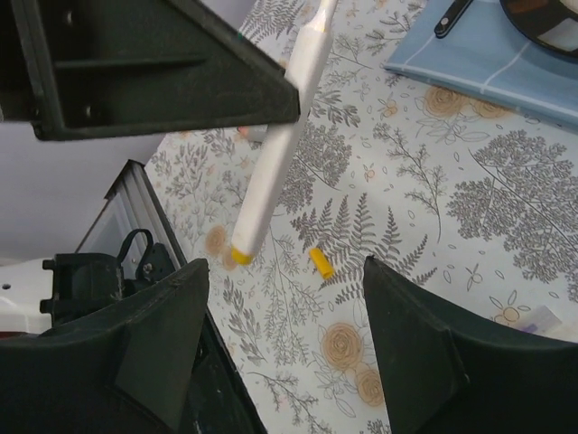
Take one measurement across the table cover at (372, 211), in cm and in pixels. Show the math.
True size ~ 36.6 cm
Endpoints: (210, 308), (532, 117)
Apparent size = sqrt((532 - 210)**2 + (308 - 117)**2) = 374 px
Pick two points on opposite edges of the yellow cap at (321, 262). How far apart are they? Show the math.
True size ~ 3.1 cm
Endpoints: (313, 249), (330, 277)
Apparent size = sqrt((330 - 313)**2 + (277 - 249)**2) = 33 px
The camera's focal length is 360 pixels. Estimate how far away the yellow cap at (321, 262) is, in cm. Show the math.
Distance from the camera = focal length * true size / apparent size = 360 * 3.1 / 33 = 33.8 cm
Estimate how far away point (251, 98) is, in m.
0.117
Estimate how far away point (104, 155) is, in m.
0.623
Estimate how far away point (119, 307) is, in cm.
9.2
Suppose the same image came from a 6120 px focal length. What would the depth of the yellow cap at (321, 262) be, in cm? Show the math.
Distance from the camera = focal length * true size / apparent size = 6120 * 3.1 / 33 = 574.9 cm
